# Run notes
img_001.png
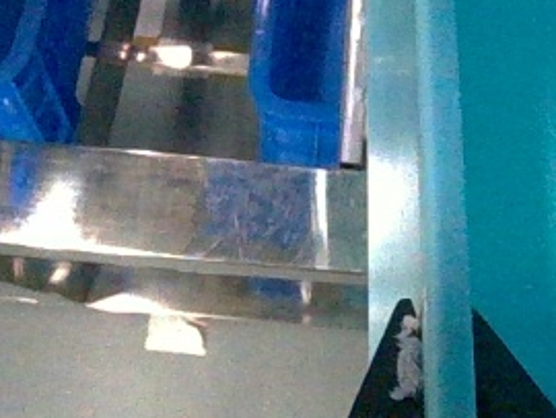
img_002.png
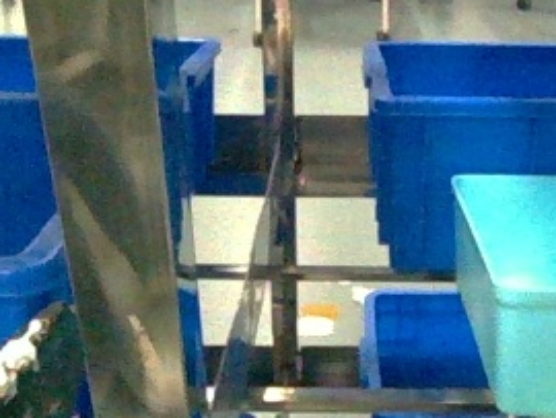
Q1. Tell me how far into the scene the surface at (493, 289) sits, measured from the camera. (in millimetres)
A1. 552

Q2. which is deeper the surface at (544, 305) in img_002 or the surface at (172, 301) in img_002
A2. surface at (544, 305) in img_002

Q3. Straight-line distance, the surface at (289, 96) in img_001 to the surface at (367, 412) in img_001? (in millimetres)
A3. 589

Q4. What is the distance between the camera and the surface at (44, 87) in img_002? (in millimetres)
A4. 254

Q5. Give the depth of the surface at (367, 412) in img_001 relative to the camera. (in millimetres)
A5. 76

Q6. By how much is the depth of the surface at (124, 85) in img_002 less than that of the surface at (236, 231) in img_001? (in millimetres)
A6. 40

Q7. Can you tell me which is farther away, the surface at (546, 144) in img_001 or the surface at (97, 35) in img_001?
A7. surface at (97, 35) in img_001

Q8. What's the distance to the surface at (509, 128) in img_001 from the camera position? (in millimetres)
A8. 181

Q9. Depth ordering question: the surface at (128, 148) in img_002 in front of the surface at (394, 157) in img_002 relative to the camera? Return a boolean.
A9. True

